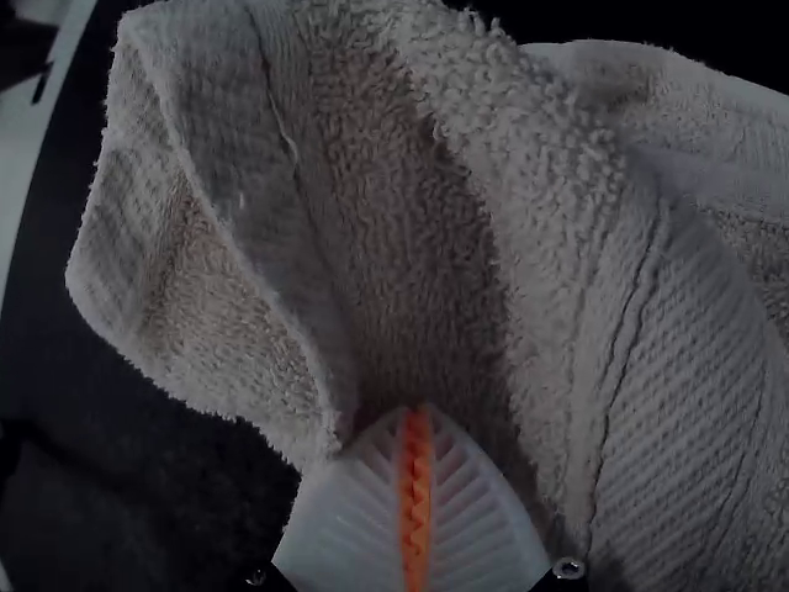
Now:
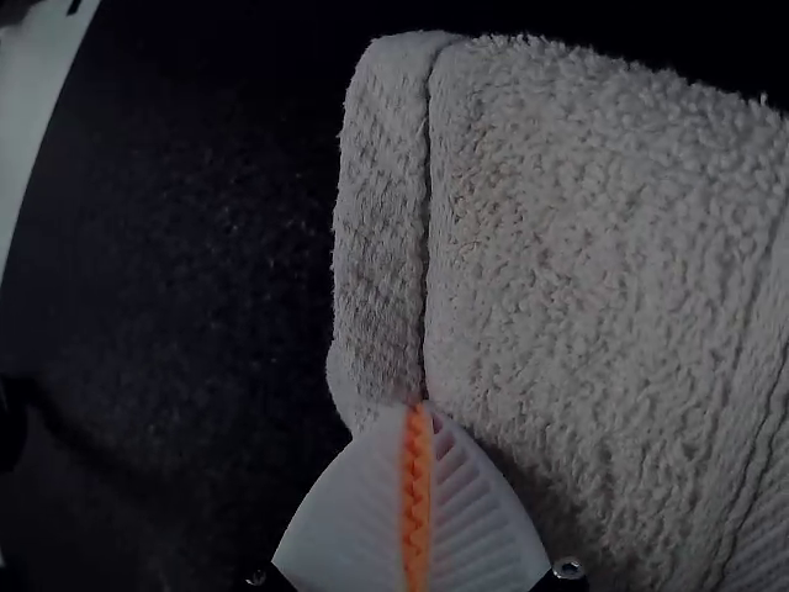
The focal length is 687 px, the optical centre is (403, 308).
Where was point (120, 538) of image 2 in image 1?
[103, 530]
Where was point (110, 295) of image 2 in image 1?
[85, 336]
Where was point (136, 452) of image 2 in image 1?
[111, 455]
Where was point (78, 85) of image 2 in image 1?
[47, 168]
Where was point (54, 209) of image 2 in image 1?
[36, 275]
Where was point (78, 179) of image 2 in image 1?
[53, 248]
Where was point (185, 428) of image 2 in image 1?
[144, 426]
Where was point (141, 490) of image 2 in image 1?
[116, 484]
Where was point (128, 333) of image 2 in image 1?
[100, 363]
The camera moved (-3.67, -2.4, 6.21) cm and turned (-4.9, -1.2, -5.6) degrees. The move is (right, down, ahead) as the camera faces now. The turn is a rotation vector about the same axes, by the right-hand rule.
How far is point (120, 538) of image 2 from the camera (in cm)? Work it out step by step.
In image 1: (103, 530)
Lens distortion: too large to triangulate
Depth by eye: about 24.7 cm
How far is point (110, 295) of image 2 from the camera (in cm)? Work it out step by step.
In image 1: (85, 336)
Lens distortion: too large to triangulate
Depth by eye: about 27.6 cm
